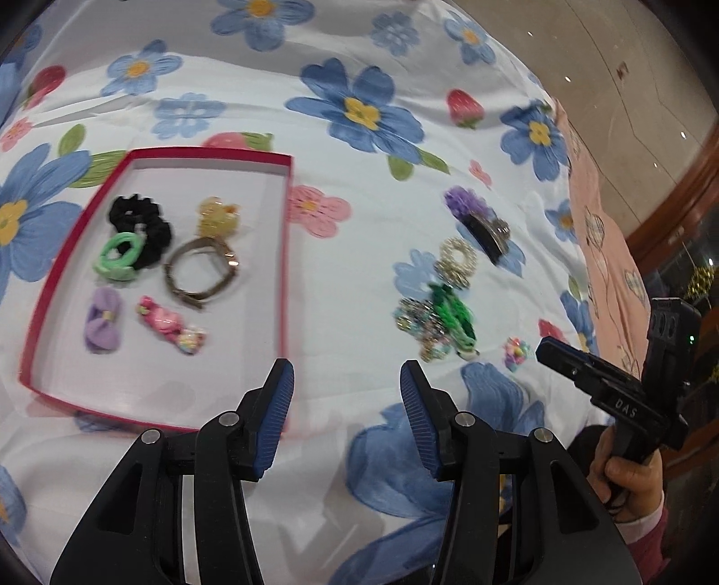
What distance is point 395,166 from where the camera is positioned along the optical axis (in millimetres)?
392

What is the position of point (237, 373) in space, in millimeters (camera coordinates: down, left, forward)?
(54, 77, 178)

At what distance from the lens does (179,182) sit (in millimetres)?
254

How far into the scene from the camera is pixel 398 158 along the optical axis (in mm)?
434

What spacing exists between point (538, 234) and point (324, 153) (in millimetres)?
558

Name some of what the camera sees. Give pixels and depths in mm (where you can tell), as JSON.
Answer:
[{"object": "purple bow", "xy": [104, 326]}, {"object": "flowered bedspread", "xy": [369, 189], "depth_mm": 342}, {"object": "green hair tie", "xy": [118, 257]}, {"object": "black scrunchie", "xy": [139, 225], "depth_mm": 198}, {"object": "watch", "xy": [202, 275], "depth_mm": 210}, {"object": "red-rimmed tray", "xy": [288, 252]}]

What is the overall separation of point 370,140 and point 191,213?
1.062 feet

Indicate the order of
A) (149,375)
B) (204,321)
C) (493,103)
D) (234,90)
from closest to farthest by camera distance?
(149,375) → (204,321) → (234,90) → (493,103)

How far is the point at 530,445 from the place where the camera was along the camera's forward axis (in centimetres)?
6.0

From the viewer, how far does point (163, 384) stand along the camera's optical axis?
154 mm

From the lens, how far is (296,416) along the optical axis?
174 millimetres

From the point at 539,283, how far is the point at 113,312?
0.600m

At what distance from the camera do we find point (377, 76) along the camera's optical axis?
43.6 cm

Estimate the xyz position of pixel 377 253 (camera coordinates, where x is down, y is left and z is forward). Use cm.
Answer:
(-4.6, -3.3, 29.3)

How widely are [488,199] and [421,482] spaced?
0.550 m

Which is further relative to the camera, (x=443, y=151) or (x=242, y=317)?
(x=443, y=151)

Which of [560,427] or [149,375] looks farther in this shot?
[560,427]

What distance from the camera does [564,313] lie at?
1.354ft
